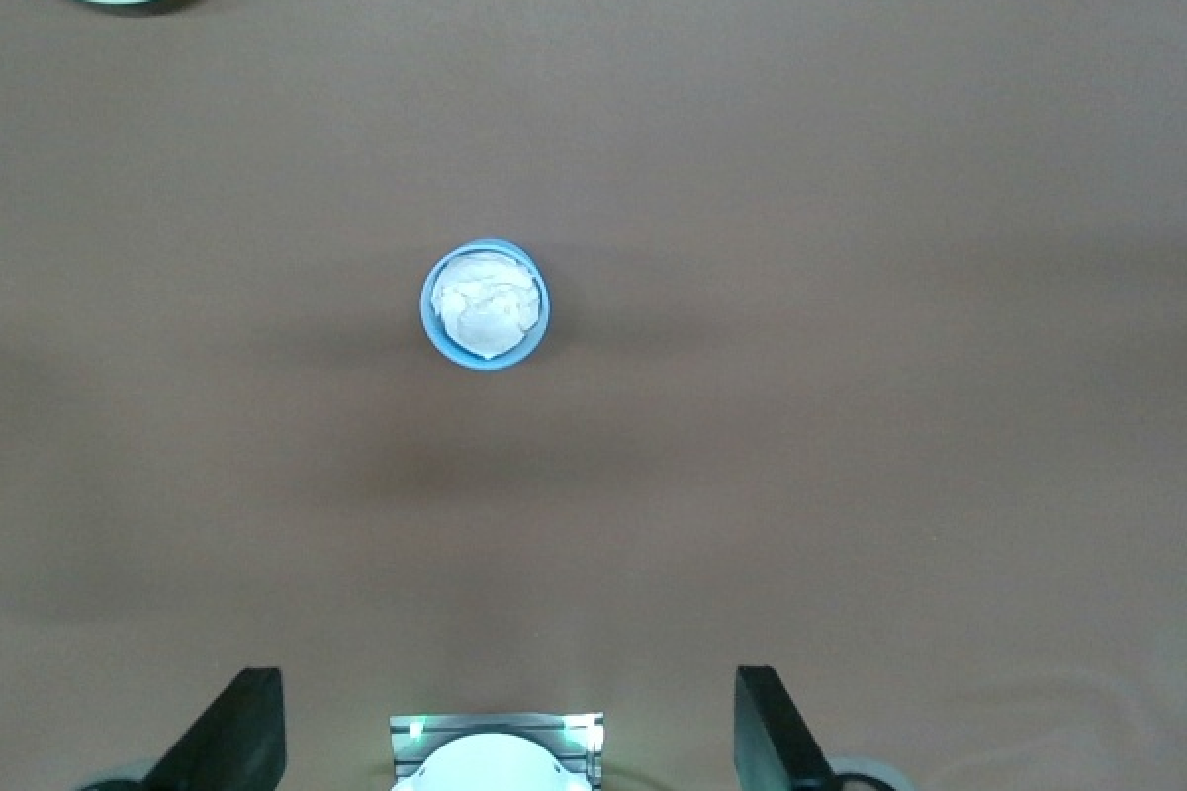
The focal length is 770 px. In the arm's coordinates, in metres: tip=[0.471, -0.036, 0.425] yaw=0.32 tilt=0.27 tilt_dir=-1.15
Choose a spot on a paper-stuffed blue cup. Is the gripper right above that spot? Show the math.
Paper-stuffed blue cup: pixel (485, 297)
Spot straight below the gripper: (526, 297)
Gap right in the image: about -0.027 m
Gap up in the image: about 0.002 m
Image right, in the arm's axes = (cos(yaw), sin(yaw)) = (cos(0.32), sin(0.32)) = (0.949, 0.315)
Image up, in the arm's axes = (-sin(yaw), cos(yaw)) = (-0.315, 0.949)
Move = gap right * image right + gap up * image up = -0.027 * (0.949, 0.315) + 0.002 * (-0.315, 0.949) = (-0.026, -0.007) m
New position = tip + move = (0.471, -0.036) + (-0.026, -0.007) = (0.445, -0.043) m
Length of the move = sqrt((-0.026)^2 + (-0.007)^2) = 0.027 m
Lined up (within 0.02 m)? 0.027 >= 0.02, so no
